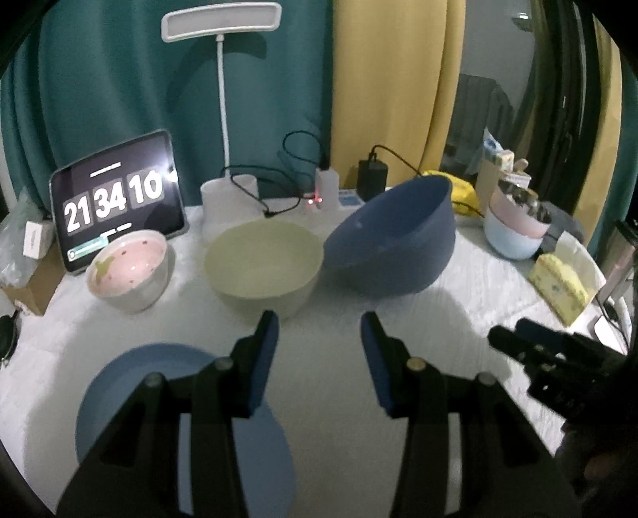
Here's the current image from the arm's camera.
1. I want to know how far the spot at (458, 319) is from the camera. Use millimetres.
247 mm
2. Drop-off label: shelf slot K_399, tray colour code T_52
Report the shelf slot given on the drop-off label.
The shelf slot on the label is K_399.
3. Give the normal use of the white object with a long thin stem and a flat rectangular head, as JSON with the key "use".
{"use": "lighting up a desk or work area"}
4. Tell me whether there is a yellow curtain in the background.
Yes, a yellow curtain hangs in the background.
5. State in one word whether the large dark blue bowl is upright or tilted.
Tilted
